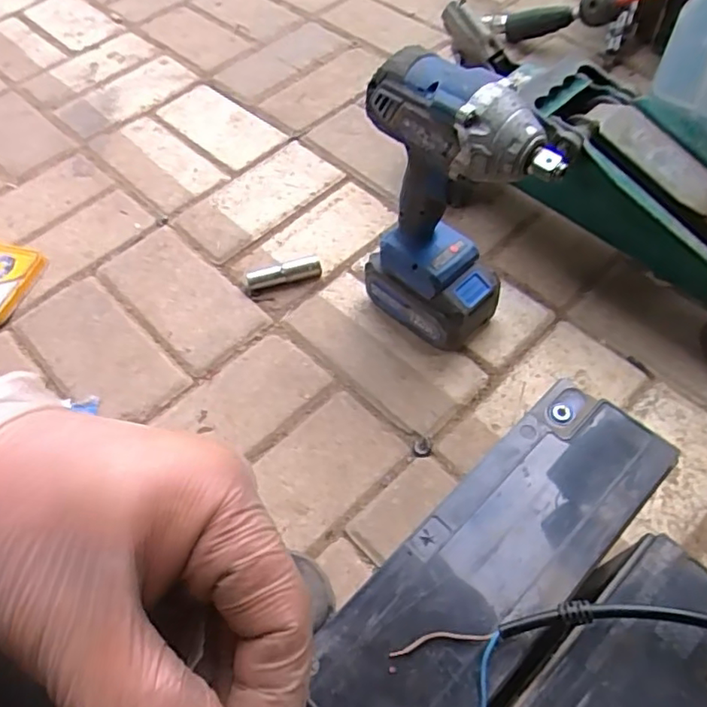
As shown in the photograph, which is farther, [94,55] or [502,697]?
[94,55]

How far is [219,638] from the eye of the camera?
6.20 inches

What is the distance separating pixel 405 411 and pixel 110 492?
0.391m

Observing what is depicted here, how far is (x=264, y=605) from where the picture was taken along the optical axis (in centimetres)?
14.3

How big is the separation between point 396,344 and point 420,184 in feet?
0.539

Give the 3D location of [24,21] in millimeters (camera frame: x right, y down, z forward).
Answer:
(-529, -534, 941)

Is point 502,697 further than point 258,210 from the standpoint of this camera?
No

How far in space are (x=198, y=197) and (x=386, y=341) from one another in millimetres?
301

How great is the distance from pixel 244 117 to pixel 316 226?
22.2 cm

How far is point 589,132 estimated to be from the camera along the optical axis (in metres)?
0.521

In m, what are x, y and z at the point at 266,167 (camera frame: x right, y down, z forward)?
(-0.104, -0.223, 0.703)

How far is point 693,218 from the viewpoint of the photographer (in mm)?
494

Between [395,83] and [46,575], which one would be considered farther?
[395,83]

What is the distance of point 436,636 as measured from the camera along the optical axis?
0.264 metres

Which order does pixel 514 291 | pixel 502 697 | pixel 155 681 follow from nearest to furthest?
1. pixel 155 681
2. pixel 502 697
3. pixel 514 291

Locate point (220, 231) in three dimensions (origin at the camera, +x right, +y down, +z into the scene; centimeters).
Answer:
(-14.7, -13.5, 64.8)

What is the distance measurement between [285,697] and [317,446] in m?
0.368

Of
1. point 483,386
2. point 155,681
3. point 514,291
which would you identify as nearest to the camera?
point 155,681

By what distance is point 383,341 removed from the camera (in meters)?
0.559

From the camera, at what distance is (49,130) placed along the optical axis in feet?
2.558

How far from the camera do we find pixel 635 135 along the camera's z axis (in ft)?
1.699

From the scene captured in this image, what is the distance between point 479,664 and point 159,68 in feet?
2.838

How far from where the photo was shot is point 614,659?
10.05 inches
